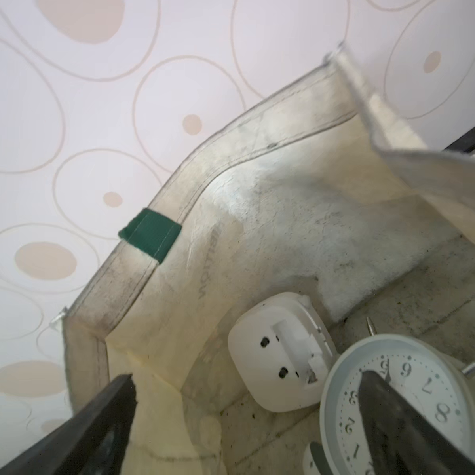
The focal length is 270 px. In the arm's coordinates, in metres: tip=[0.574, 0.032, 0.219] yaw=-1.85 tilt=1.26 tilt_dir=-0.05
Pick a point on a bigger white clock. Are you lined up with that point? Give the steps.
Bigger white clock: pixel (457, 401)
Where the gripper would land, going straight down: (388, 443)
Gap right in the picture ≈ 0.059 m
Gap up in the picture ≈ 0.011 m
Picture right, in the arm's axes = (cos(yaw), sin(yaw)) = (cos(-1.85), sin(-1.85)) = (-0.276, -0.961)
Picture up, in the arm's axes = (-sin(yaw), cos(yaw)) = (0.961, -0.276)
Move = gap right * picture right + gap up * picture up = 0.059 * (-0.276, -0.961) + 0.011 * (0.961, -0.276) = (-0.006, -0.060) m
New position = tip + move = (0.574, 0.032) + (-0.006, -0.060) = (0.568, -0.028) m
Distance to move = sqrt((-0.006)^2 + (-0.060)^2) = 0.060 m
Lined up (within 0.02 m)? 0.060 >= 0.02, so no
